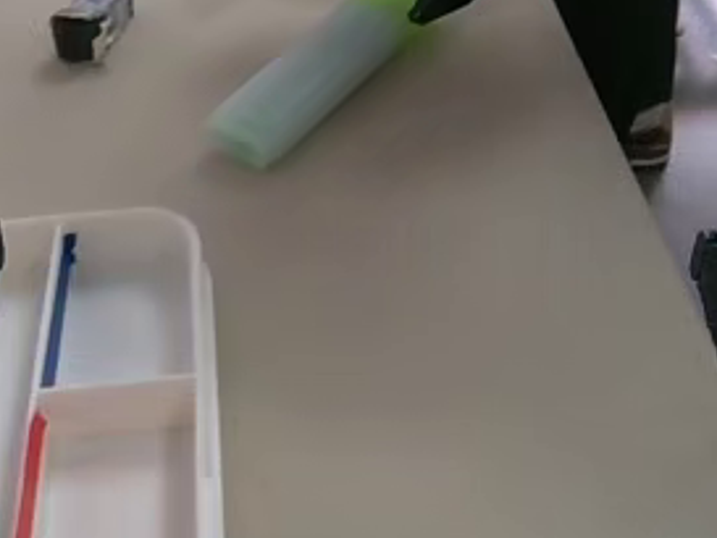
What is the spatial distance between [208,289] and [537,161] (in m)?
0.111

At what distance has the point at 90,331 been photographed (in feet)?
0.868

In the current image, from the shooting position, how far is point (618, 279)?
0.928 ft

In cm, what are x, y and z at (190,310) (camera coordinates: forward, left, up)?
(26.9, 4.4, -1.1)

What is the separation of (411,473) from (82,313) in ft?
0.314

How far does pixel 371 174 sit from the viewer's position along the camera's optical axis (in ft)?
1.036

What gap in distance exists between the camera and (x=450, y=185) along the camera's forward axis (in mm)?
312

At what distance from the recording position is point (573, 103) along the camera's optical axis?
13.50 inches

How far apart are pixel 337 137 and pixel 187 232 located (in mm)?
70

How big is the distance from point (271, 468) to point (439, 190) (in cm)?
10.9

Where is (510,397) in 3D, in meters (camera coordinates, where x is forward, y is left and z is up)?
(0.253, -0.035, -0.030)

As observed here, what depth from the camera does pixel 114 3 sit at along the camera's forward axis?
0.367 m

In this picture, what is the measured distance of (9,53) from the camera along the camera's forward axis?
372mm

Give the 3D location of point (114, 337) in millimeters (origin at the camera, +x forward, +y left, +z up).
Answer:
(263, 63, -17)

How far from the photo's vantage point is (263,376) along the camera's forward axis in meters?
0.258

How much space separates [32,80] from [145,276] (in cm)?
12.2

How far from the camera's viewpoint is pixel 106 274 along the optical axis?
27.9 cm

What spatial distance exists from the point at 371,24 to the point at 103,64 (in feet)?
0.322
